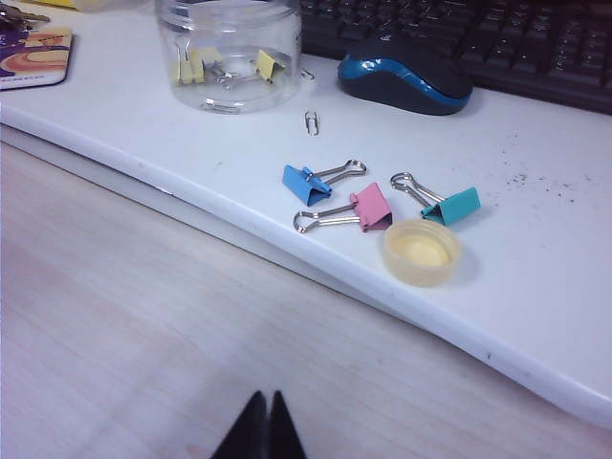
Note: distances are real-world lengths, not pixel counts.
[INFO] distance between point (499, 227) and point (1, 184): 35.2cm
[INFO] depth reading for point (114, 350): 23.1cm
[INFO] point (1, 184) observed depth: 33.3cm
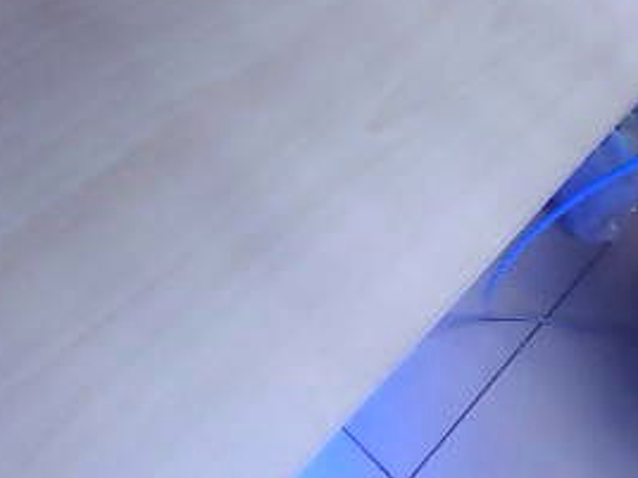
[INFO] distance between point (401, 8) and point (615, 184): 95.7cm
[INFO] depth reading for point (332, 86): 34.7cm
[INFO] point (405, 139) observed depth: 34.9cm
